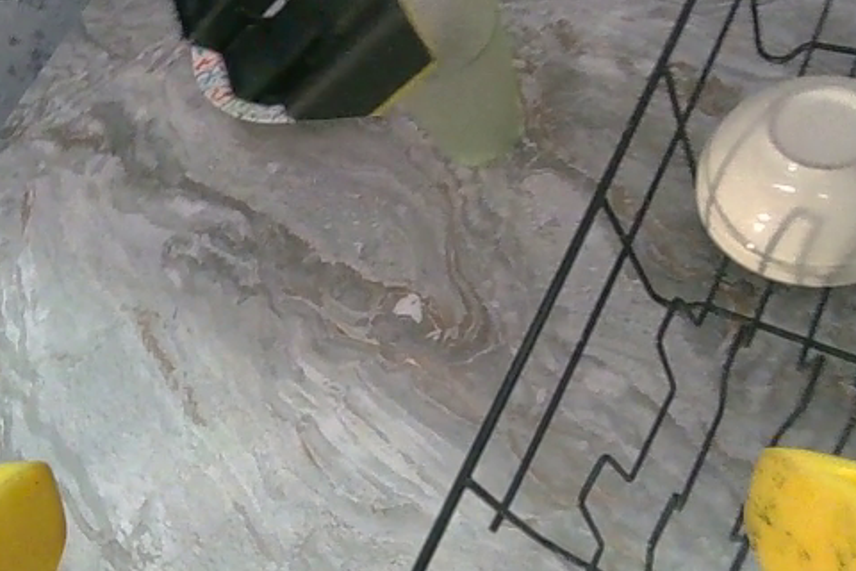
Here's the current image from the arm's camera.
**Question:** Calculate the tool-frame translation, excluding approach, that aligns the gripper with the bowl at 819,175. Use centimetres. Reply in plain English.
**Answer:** The sideways and vertical offset from the gripper's axis to the bowl at 819,175 is 19.6 centimetres to the right and 4.4 centimetres down.

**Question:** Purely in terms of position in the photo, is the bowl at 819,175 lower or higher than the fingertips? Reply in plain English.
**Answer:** The bowl at 819,175 is higher in the photo.

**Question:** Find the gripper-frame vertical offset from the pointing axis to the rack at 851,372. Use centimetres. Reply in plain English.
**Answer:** The up/down offset of the rack at 851,372 from the tool axis, in the gripper frame, is 14.9 centimetres down.

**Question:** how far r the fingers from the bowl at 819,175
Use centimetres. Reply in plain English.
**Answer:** The distance from the fingertips to the bowl at 819,175 is 30.5 centimetres.

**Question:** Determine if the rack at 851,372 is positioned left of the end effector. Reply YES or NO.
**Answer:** NO

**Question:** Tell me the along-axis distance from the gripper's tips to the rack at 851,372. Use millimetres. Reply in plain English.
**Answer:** In the pointing direction, the distance still to close between the jaws and the rack at 851,372 is 220 millimetres.

